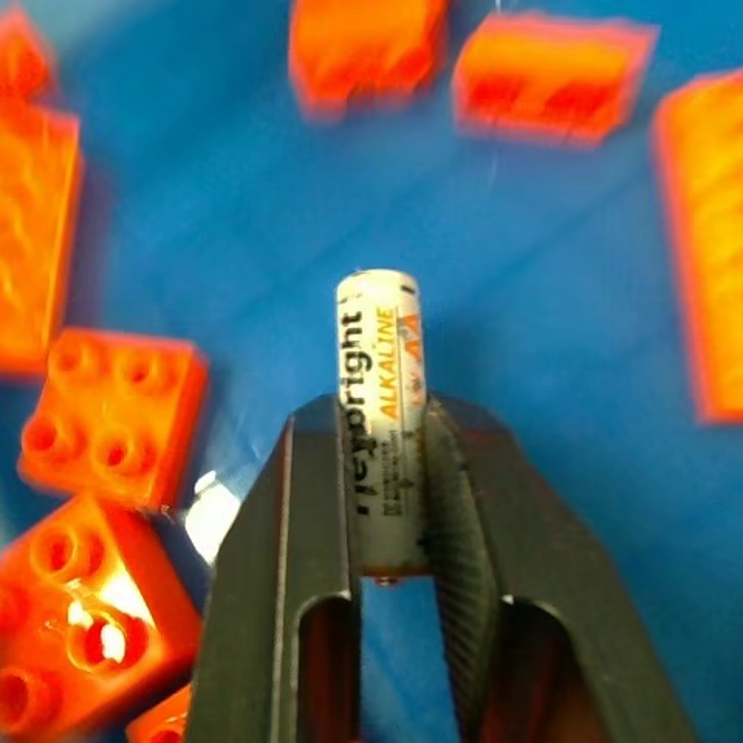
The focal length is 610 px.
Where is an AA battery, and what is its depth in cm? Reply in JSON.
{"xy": [383, 406], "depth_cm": 9.3}
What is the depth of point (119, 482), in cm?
11.7
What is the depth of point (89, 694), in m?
0.098
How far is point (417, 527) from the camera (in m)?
0.087
